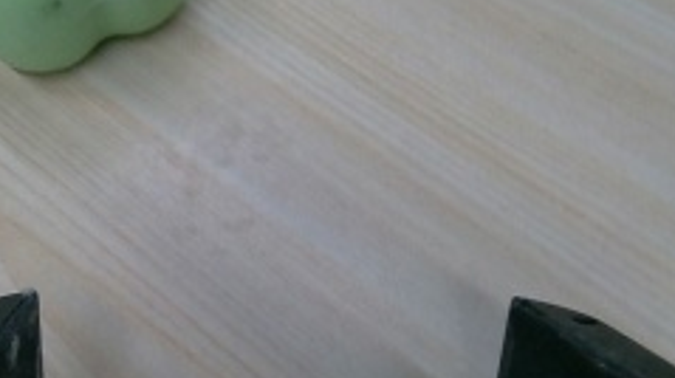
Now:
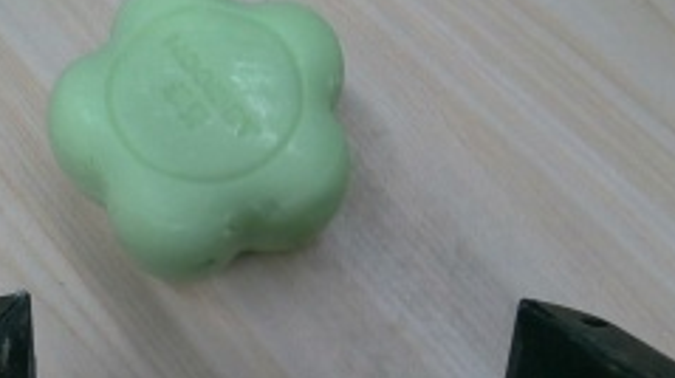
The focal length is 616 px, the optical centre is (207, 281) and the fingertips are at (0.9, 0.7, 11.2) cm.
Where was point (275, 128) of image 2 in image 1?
out of view
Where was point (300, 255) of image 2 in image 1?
[168, 36]
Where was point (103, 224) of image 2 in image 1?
out of view
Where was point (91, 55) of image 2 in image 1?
out of view
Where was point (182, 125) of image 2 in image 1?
out of view
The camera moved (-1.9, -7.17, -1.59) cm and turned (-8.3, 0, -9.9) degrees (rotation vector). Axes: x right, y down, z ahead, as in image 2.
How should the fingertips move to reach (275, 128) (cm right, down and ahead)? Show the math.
Match in image 1: out of view, so can't triangulate
Estimated depth: about 12.1 cm
Right of the camera = (x - centre x) * depth / focal length = (275 - 207) * 12.1 / 616 = 1.3 cm
Down from the camera = (y - centre y) * depth / focal length = (128 - 281) * 12.1 / 616 = -3.0 cm
From the fingertips = (right, down, depth) - fingertips = (1.3, -3.0, 12.1) - (0.9, 0.7, 11.2) = (0.4, -3.7, 0.9) cm
If I closed now, would that point be between the fingertips? no
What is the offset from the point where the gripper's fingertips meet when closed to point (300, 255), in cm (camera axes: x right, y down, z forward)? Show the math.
Match in image 1: (168, 36)
Lens distortion: small
Corrected for the turn = (168, 36) rotated by (8.3, 0, 9.9) degrees = (219, -77)
Disparity in y = -77 - 255 = -332 px
Pixels from centre = -77 - 281 = -358 px
Depth = (focal length * move down - pixels from centre * move ahead) / disparity = (616 * (-7.17) - (-358) * (-1.59)) / (-332) = (-4416.72 - 569.22) / (-332) = -4985.94 / (-332) = 15.0 cm
Right of the camera = (x - centre x) * depth / focal length = (300 - 207) * 15.0 / 616 = 2.3 cm
Down from the camera = (y - centre y) * depth / focal length = (255 - 281) * 15.0 / 616 = -0.6 cm
From the fingertips = (right, down, depth) - fingertips = (2.3, -0.6, 15.0) - (0.9, 0.7, 11.2) = (1.4, -1.3, 3.8) cm
If I closed now, would that point be between the fingertips? no
